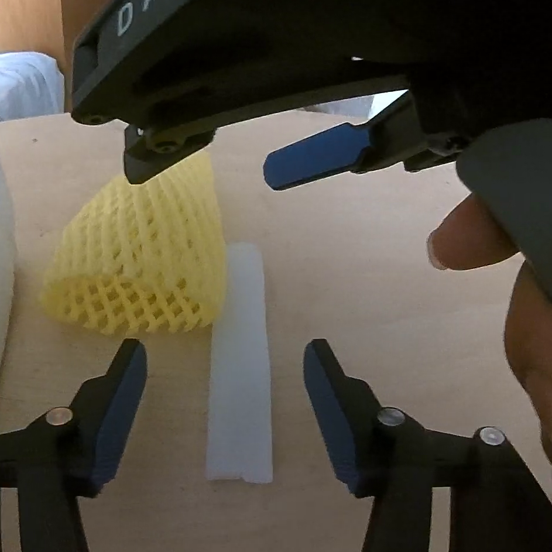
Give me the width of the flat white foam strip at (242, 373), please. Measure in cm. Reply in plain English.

Best guess: 2.6 cm.

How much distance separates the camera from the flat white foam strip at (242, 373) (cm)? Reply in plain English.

Its depth is about 14.6 cm.

